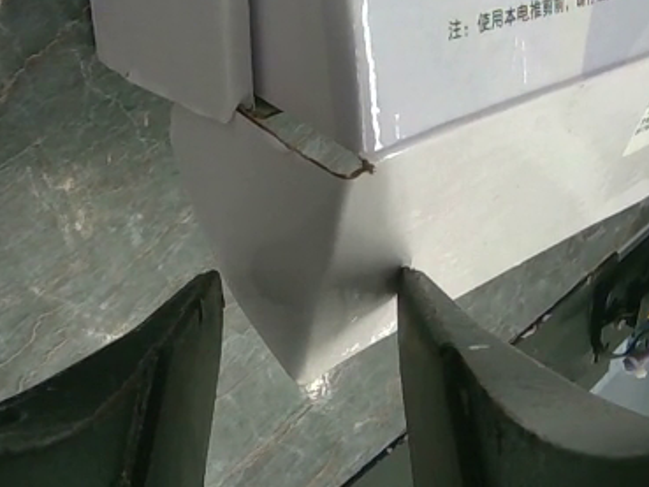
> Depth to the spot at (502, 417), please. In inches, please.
It's about 2.9 inches away.
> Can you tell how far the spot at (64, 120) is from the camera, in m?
It's 0.168 metres away.
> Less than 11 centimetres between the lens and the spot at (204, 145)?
nope
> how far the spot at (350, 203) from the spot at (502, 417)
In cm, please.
roughly 5.3 centimetres
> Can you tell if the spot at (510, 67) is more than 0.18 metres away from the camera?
nope
